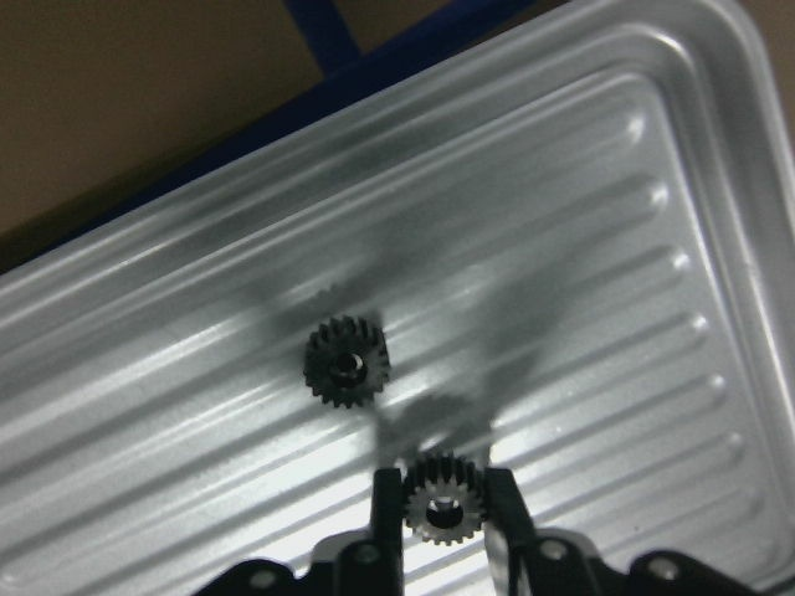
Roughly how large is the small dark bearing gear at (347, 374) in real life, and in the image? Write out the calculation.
Real size ~ 2.2 cm
Edges: (347, 317), (347, 406)
Apparent size = 406 - 317 = 89 px
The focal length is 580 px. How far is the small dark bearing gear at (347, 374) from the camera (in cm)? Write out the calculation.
Distance from the camera = focal length * real size / apparent size = 580 * 2.2 / 89 = 14.3 cm
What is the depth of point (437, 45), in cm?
13.6
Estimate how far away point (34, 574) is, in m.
0.161
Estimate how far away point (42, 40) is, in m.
0.130
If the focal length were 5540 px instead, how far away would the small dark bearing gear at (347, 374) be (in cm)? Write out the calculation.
Distance from the camera = focal length * real size / apparent size = 5540 * 2.2 / 89 = 136.9 cm
